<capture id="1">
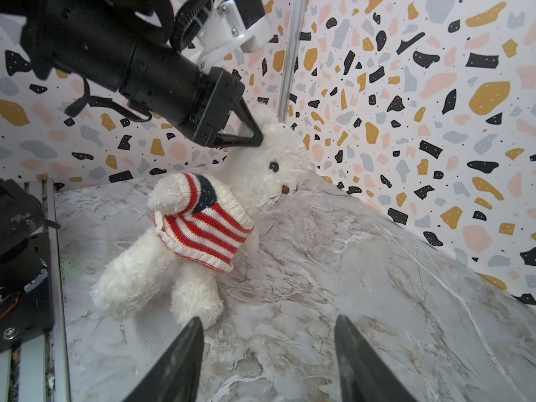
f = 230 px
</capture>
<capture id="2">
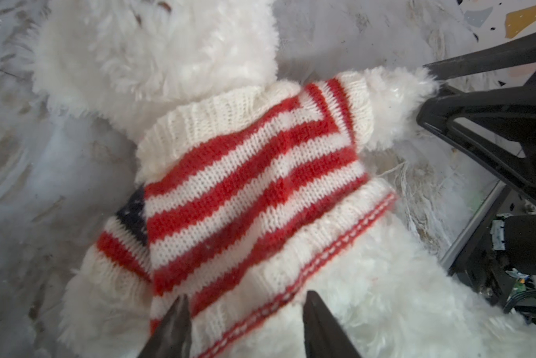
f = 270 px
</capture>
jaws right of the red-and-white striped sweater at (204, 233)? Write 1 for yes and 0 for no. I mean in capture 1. 1
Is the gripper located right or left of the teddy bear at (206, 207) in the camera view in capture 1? right
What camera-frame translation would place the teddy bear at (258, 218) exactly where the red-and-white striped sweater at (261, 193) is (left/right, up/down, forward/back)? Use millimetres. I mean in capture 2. 1 millimetre to the right / 8 millimetres up / 4 millimetres forward
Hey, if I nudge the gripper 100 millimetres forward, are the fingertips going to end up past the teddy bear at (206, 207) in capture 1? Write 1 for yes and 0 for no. 0
